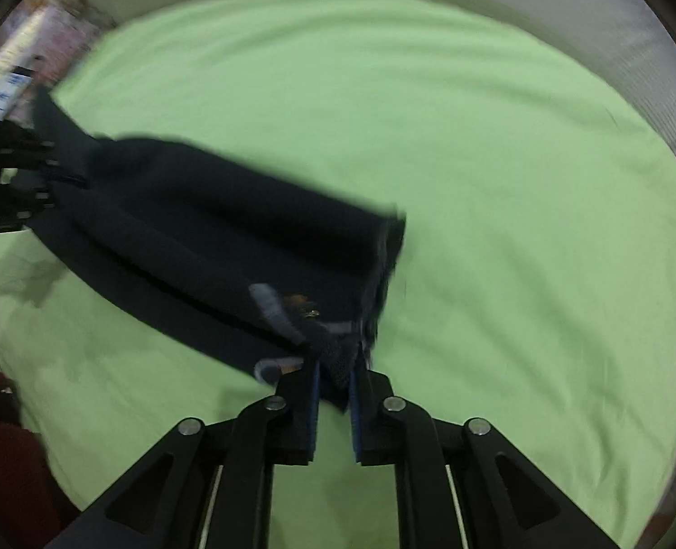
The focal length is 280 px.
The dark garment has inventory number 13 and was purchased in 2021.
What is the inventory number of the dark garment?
The inventory number of the dark garment is 13.
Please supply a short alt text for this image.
Black grippers handle a dark garment on a light green cloth.
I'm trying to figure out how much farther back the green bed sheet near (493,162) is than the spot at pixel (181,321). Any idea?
2.2 centimetres
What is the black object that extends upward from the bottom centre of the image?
A two-jawed robotic gripper
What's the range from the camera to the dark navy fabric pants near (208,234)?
14.0 centimetres
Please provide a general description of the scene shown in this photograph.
A black two-jawed gripper at the bottom of the view is holding the edge of a dark garment that lies on a light green cloth surface. Another black mechanical gripper is partly visible at the left edge, near the other end of the garment. Some patterned items appear in the upper left corner, and a grey ribbed surface is visible in the upper right.
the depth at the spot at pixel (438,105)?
16.8 centimetres
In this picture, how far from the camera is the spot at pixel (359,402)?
8.1 centimetres
